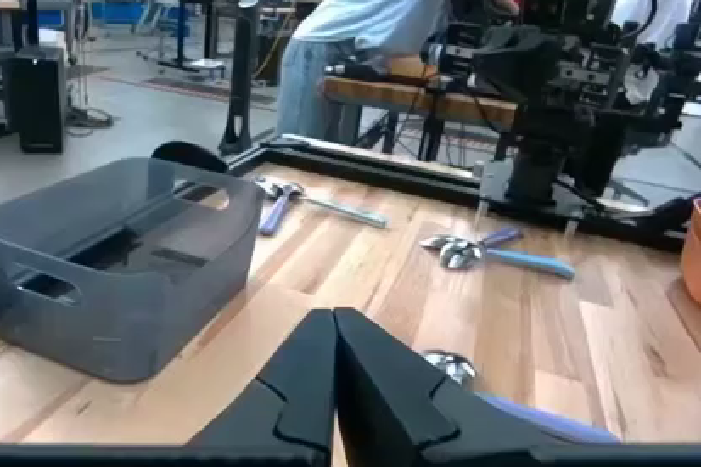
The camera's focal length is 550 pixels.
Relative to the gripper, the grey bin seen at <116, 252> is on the left.
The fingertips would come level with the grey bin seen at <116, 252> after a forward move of 14.1in.
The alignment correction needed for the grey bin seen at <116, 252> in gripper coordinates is 6.4in left and 4.8in down.
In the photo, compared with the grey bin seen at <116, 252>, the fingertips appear lower.
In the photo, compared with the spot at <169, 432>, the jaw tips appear higher.
